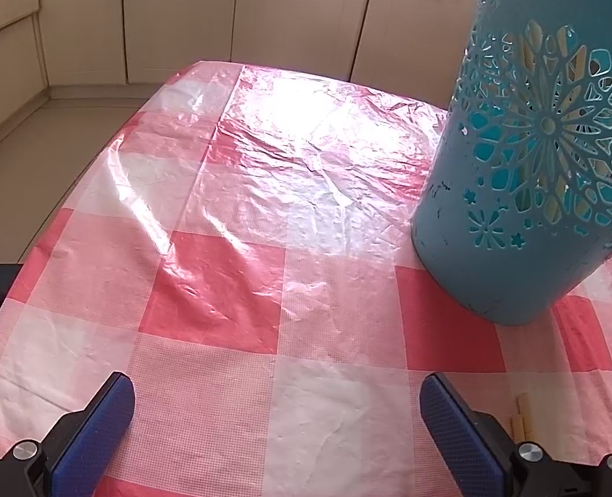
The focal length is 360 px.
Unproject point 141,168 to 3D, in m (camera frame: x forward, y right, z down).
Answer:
(0.187, -0.094, -0.048)

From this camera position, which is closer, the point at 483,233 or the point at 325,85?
the point at 483,233

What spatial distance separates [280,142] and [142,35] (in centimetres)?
105.1

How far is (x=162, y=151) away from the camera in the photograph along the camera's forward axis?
202 mm

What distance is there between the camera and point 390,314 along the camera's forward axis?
15.7cm

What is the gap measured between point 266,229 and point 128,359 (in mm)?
91

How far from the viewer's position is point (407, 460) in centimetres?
11.2

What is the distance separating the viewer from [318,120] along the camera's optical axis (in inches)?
10.34

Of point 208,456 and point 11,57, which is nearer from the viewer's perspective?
point 208,456

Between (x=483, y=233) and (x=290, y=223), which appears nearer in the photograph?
(x=483, y=233)

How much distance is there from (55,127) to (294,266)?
4.006ft

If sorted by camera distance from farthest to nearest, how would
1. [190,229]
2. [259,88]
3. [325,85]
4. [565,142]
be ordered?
[325,85] → [259,88] → [190,229] → [565,142]

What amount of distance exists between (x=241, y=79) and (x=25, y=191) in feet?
2.72

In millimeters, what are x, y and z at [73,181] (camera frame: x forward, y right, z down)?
(794, -611, -193)

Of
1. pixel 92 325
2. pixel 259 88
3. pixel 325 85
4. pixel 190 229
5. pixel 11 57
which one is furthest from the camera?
pixel 11 57

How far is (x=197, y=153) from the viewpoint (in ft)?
0.68

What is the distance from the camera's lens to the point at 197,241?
0.16 meters

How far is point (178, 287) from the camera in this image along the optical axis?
0.14m

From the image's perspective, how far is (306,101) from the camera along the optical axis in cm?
28.1

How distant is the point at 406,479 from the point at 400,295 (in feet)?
0.28

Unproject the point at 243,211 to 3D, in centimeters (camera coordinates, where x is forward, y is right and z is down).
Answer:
(18.1, -3.2, -1.9)

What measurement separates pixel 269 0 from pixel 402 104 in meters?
0.80

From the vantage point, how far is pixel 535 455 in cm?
6.2
